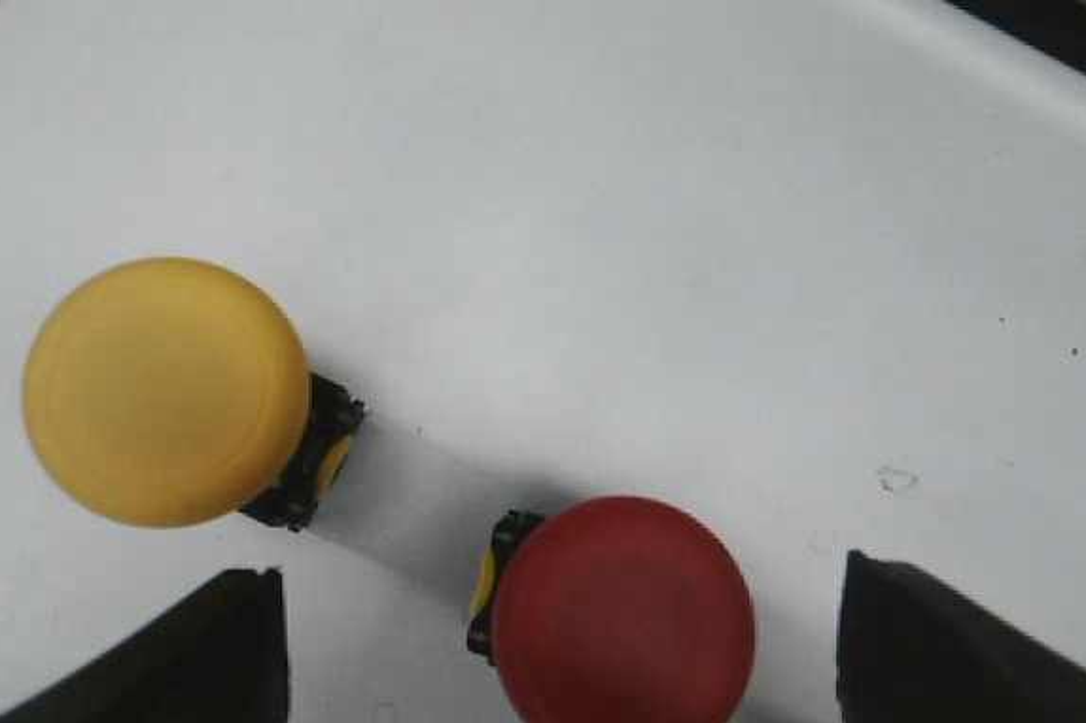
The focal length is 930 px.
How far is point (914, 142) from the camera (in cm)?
23.2
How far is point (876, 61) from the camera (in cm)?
23.4
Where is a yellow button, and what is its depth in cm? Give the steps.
Position in the image: (167, 388)
Edge pixels: (166, 258), (166, 525)
Size in pixels = 525 − 258 = 267 px
Physical size ≈ 3.8 cm
Distance from the camera = focal length × physical size / size in pixels = 930 × 3.8 / 267 = 13.2 cm
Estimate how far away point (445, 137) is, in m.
0.219
